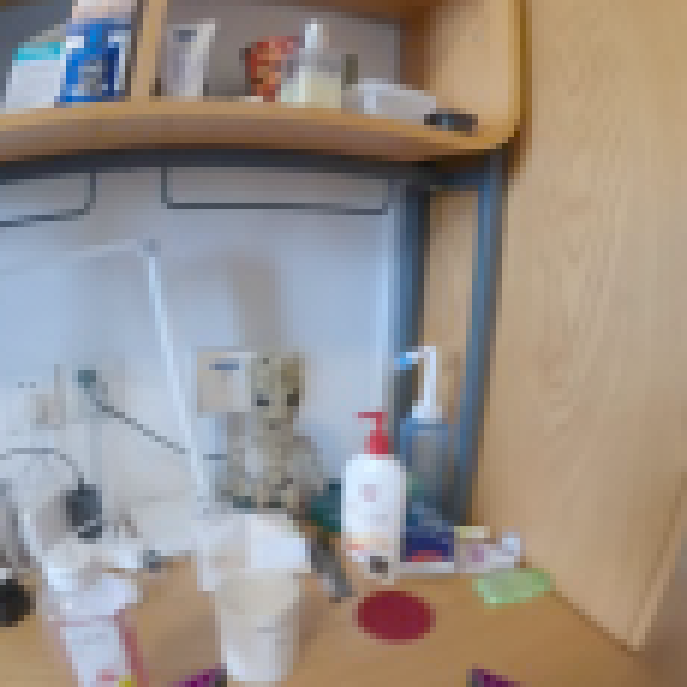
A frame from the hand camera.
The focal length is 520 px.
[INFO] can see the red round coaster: yes
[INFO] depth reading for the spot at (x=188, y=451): 0.69 meters
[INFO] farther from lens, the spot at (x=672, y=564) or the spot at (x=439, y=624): the spot at (x=439, y=624)
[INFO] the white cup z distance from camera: 0.43 meters
